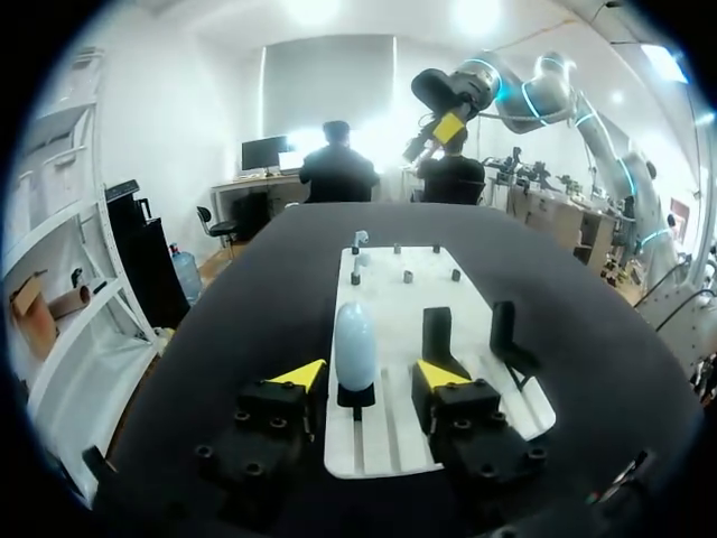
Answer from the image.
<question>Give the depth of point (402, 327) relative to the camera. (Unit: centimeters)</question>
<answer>~20.1 cm.</answer>
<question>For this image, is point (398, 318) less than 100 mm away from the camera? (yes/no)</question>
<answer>No.</answer>
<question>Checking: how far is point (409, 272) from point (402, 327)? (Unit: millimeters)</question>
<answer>~83 mm.</answer>
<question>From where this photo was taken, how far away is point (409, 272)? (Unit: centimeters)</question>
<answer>~26.6 cm.</answer>
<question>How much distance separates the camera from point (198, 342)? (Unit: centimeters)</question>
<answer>~17.8 cm.</answer>
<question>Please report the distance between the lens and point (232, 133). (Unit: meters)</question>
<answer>~1.977 m.</answer>
